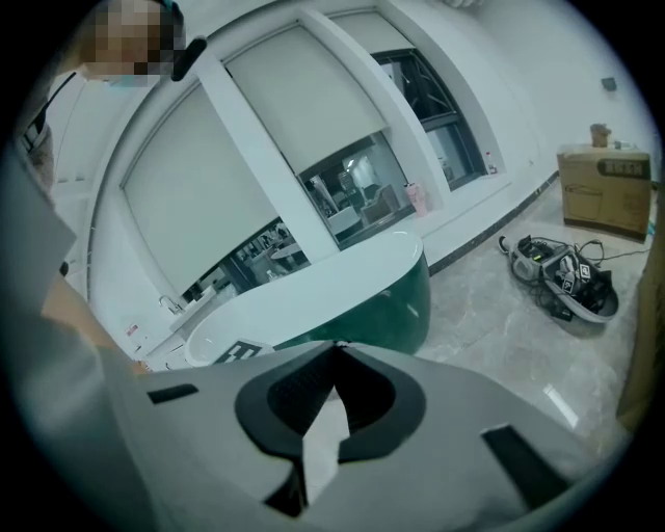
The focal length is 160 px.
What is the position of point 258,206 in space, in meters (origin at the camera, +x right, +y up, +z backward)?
(-0.554, 0.426, -1.052)

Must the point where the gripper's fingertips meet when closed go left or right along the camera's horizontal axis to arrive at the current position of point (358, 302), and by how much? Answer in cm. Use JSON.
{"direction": "right", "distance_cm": 8.0}

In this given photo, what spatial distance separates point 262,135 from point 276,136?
0.149m

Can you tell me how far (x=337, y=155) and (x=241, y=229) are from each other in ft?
3.154

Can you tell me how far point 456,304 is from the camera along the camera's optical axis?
2.526 feet

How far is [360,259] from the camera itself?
0.964 meters

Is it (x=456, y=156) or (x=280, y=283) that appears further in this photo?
(x=456, y=156)

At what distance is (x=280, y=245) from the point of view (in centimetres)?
142.0

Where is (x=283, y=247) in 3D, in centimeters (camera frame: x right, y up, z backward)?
(-47.3, 15.5, -142.7)

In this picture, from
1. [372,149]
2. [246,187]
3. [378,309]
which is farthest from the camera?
[372,149]

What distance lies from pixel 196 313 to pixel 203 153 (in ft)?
4.009

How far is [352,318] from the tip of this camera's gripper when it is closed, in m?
0.364

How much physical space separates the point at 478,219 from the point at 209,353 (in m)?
1.999

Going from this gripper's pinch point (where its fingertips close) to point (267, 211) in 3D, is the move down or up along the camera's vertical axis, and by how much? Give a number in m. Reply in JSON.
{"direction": "up", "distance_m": 0.440}

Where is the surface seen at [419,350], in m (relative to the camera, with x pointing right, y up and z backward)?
(0.434, -0.440, -0.687)

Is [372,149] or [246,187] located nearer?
[246,187]

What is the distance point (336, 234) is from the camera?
1.383 m

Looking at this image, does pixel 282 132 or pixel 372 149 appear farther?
pixel 372 149

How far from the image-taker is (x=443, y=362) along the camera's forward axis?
0.569 meters

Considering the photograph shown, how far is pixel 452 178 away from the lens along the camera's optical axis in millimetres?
1222

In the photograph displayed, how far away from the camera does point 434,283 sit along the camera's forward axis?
101.4cm

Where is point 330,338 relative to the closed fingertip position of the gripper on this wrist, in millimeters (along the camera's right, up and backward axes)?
(-2, -171, -346)

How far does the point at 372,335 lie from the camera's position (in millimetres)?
488

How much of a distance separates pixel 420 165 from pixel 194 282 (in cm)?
216.7

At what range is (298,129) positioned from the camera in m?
0.888

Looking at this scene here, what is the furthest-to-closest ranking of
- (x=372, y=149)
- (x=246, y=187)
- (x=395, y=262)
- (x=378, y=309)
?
(x=372, y=149), (x=246, y=187), (x=395, y=262), (x=378, y=309)

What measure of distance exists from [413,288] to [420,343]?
37.2 centimetres
